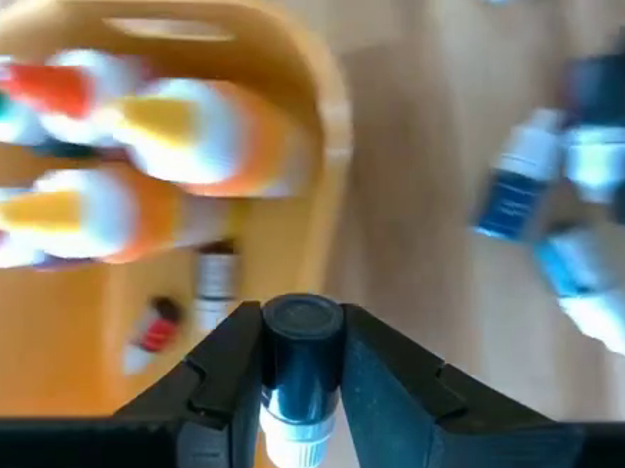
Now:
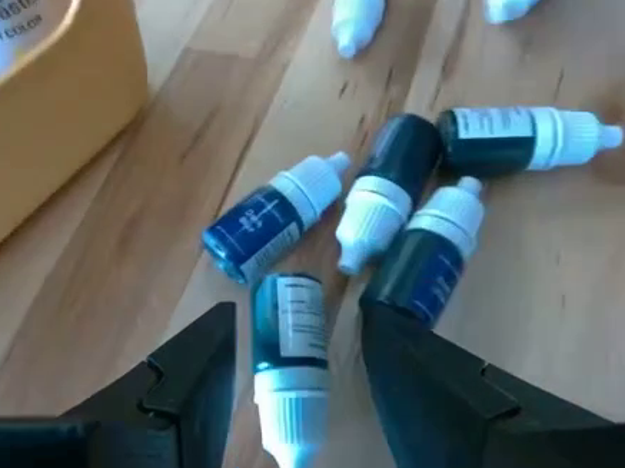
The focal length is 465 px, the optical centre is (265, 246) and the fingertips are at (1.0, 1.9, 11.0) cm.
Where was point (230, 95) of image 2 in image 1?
[407, 86]
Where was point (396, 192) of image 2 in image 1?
out of view
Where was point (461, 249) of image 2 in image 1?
out of view
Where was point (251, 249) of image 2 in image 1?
[524, 228]
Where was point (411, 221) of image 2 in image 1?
out of view
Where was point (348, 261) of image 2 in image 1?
[601, 198]
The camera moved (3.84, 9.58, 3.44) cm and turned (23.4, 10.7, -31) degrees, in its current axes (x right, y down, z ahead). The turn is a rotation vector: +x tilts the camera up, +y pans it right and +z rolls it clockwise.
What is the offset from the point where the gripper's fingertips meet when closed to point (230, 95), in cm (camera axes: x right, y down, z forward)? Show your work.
Match in image 1: (407, 86)
Lens distortion: small
With the camera's turn undone = (407, 86) rotated by (-23.4, -10.7, 31) degrees = (325, 343)
Disparity in y = 343 − 95 = 248 px
Pixels from centre = 343 − 246 = 97 px
Depth = (focal length × move down − pixels from centre × move ahead) / disparity = (465 × 9.58 − 97 × 3.44) / 248 = (4454.7 − 333.68) / 248 = 4121.02 / 248 = 16.6 cm
Right of the camera = (x − centre x) × depth / focal length = (230 − 265) × 16.6 / 465 = -1.2 cm
Down from the camera = (y − centre y) × depth / focal length = (95 − 246) × 16.6 / 465 = -5.4 cm
Offset = (right, down, depth) − fingertips = (-1.2, -5.4, 16.6) − (1.0, 1.9, 11.0) = (-2.2, -7.3, 5.6) cm
Between the fingers? no
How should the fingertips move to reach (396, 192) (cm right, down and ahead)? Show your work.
Match in image 1: out of view, so can't triangulate
Depth ≈ 12.2 cm
Right of the camera = (x − centre x) × depth / focal length = (396 − 265) × 12.2 / 465 = 3.4 cm
Down from the camera = (y − centre y) × depth / focal length = (192 − 246) × 12.2 / 465 = -1.4 cm
Offset = (right, down, depth) − fingertips = (3.4, -1.4, 12.2) − (1.0, 1.9, 11.0) = (2.4, -3.3, 1.2) cm
Between the fingers? no
